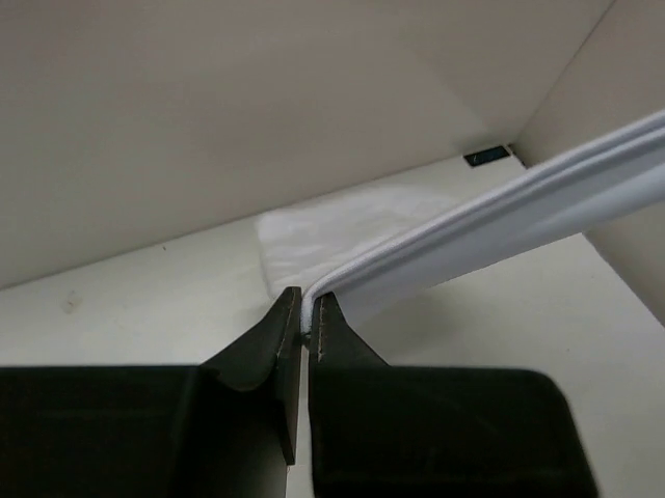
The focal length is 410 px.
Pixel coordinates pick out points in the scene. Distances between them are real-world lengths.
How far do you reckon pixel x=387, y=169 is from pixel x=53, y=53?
About 52.4 cm.
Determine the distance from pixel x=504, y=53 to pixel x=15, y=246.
About 72.7 cm.
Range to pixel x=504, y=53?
About 59.2 cm.
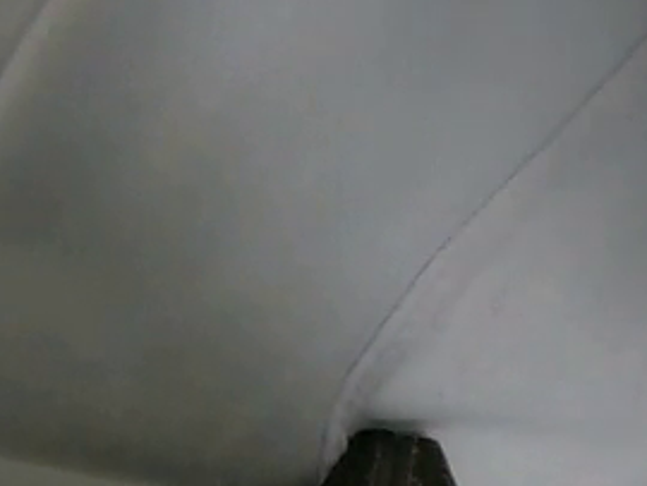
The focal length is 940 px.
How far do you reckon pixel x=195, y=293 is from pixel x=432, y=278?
About 3.9 cm.
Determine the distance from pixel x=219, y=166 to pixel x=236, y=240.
About 1.1 cm.
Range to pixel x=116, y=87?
About 10.9 cm.
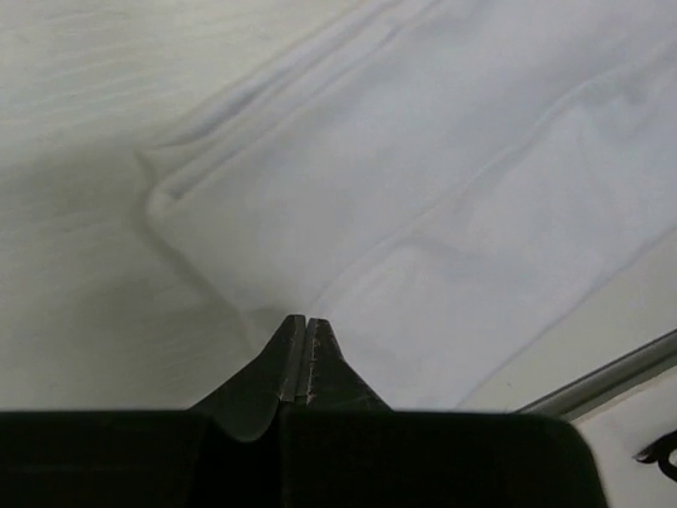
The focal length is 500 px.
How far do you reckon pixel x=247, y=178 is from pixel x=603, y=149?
About 17.0 cm.
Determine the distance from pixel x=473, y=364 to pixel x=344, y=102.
About 15.5 cm.
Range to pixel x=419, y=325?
About 22.9 cm.
